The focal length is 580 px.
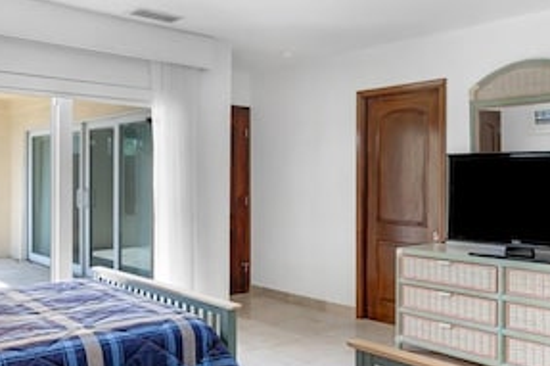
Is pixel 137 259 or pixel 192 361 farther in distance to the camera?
pixel 137 259

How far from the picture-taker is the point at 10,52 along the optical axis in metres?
3.74

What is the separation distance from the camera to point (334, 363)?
12.9ft

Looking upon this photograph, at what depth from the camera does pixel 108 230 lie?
477 cm

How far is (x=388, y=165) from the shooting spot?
5053 mm

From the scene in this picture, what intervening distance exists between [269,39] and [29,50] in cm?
187

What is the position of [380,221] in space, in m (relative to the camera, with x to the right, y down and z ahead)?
(0.91, 0.33, 5.11)

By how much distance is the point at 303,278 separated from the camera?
227 inches

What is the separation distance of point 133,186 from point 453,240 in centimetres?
252

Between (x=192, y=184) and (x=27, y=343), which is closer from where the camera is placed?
(x=27, y=343)

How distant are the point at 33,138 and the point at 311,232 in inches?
104

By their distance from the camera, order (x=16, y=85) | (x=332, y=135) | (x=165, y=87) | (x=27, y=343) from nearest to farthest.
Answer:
(x=27, y=343) < (x=16, y=85) < (x=165, y=87) < (x=332, y=135)

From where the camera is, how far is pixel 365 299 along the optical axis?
5.19m

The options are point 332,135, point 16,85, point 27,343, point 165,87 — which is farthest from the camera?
point 332,135

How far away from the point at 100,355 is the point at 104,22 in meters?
2.59

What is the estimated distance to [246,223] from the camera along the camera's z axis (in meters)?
6.31

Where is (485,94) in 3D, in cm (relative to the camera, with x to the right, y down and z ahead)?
(153, -64, 426)

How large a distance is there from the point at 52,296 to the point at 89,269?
166cm

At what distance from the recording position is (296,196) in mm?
5827

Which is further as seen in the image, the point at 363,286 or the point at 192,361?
the point at 363,286

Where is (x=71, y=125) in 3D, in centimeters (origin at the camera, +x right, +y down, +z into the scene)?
(-149, -42, 424)

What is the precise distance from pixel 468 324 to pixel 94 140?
3.09m

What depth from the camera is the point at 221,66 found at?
4.83 metres
